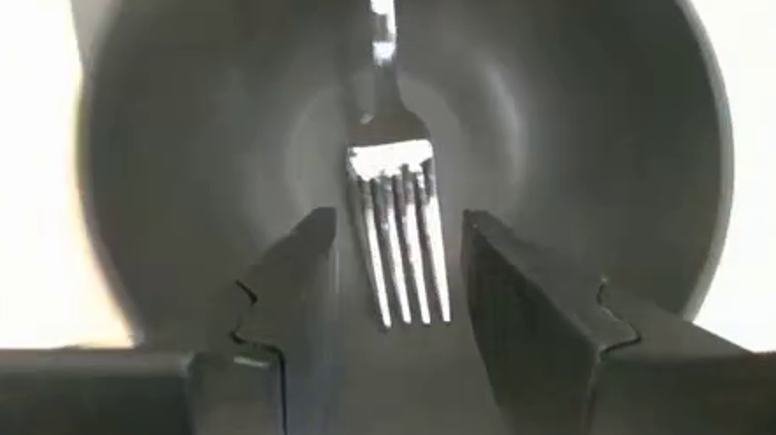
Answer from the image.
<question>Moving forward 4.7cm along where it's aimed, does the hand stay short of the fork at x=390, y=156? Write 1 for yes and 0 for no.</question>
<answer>1</answer>
